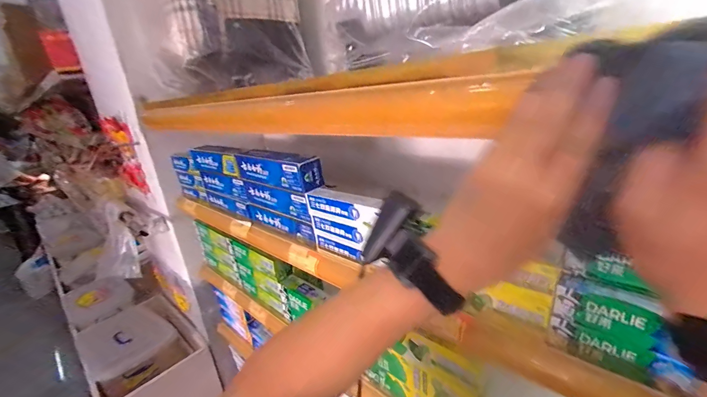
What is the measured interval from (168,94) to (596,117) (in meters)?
0.905

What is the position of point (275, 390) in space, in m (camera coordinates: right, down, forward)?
(-0.065, 0.161, 0.267)

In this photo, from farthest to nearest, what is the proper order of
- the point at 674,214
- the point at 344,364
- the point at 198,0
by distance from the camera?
1. the point at 198,0
2. the point at 344,364
3. the point at 674,214

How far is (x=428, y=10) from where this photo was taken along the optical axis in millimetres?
422

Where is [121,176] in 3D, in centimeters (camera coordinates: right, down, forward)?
(-83.3, -7.9, 115.1)

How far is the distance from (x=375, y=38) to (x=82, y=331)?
1499mm

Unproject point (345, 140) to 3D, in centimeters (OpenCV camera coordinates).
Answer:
(-2.0, -15.3, 83.7)

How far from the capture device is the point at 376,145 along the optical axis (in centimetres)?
87.4

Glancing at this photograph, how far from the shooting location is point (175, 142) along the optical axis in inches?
33.81

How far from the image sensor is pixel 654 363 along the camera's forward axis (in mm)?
271

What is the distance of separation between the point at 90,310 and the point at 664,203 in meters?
1.839

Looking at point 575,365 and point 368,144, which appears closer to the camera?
point 575,365

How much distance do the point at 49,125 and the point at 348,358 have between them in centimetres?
250.9

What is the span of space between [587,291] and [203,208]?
0.877m

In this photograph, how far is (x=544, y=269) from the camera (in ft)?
1.033

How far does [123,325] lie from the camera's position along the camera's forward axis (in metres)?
1.268

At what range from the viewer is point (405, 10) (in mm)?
444

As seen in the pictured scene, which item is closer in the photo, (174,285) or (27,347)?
(174,285)

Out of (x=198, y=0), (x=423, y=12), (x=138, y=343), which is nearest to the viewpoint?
(x=423, y=12)

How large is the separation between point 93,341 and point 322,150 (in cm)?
119.9

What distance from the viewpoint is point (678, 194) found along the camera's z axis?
165 mm

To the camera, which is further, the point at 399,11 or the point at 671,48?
the point at 399,11

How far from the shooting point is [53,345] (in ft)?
5.156
